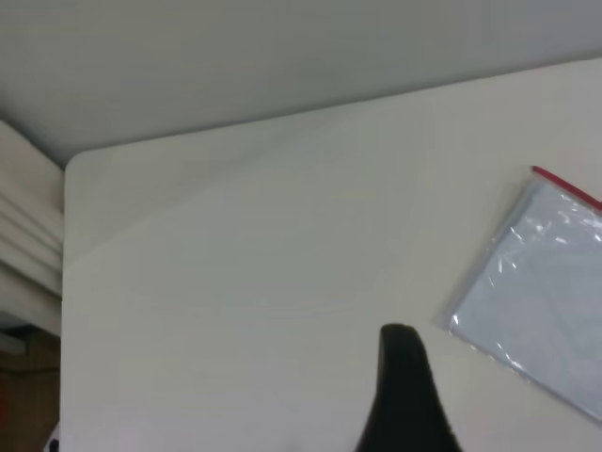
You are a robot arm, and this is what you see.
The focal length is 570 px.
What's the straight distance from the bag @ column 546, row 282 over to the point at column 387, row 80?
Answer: 33.4 cm
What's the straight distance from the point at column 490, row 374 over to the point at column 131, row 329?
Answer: 43.2 cm
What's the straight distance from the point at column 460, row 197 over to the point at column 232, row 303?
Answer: 32.0 cm
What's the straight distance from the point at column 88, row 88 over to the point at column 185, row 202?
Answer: 18.3 cm
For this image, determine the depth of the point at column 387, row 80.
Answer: 79.1 cm
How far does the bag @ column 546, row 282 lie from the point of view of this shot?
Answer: 69.1 cm
